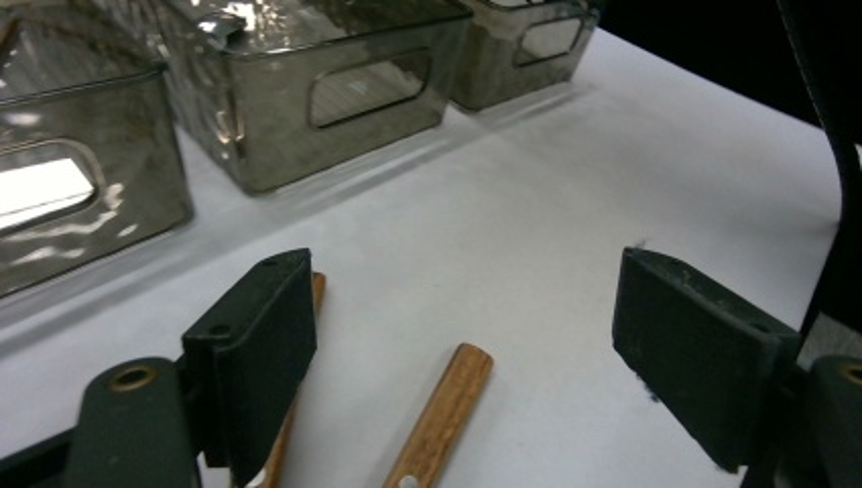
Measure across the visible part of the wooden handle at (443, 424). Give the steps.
Actual size ≈ 1.5 cm
Edge pixels: (423, 413), (461, 433)
Size in the image = √((461 − 423)² + (433 − 413)²) = 43 px
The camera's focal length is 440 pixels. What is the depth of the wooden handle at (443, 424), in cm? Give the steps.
Depth = focal length × actual size / size in the image = 440 × 1.5 / 43 = 15.3 cm
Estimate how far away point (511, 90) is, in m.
0.35
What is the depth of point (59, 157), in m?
0.15
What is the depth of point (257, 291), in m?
0.08
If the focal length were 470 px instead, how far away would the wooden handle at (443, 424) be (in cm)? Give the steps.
Depth = focal length × actual size / size in the image = 470 × 1.5 / 43 = 16.4 cm
